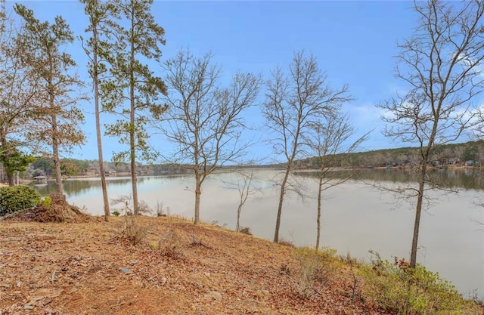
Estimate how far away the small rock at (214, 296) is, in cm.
376.4
